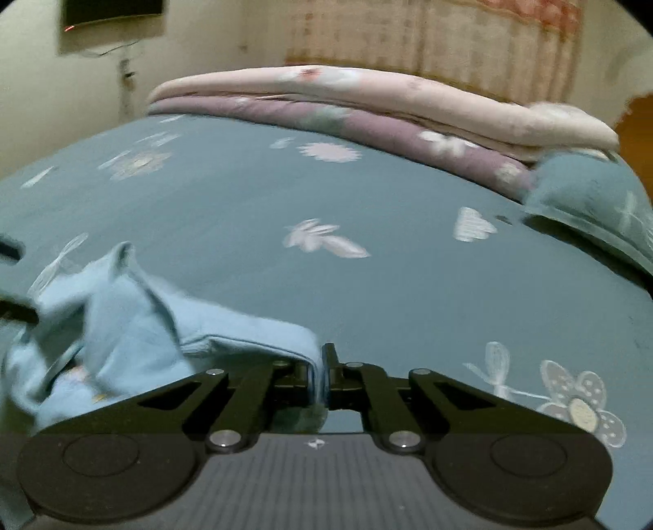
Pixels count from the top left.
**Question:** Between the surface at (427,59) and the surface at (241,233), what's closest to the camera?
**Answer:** the surface at (241,233)

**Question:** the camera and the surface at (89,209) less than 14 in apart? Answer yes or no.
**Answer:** no

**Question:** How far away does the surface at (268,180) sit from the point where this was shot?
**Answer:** roughly 22.0 in

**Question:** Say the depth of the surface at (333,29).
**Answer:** roughly 72.1 in

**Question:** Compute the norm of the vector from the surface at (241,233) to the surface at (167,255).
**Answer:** roughly 4.3 in

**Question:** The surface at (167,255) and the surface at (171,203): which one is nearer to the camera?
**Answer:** the surface at (167,255)

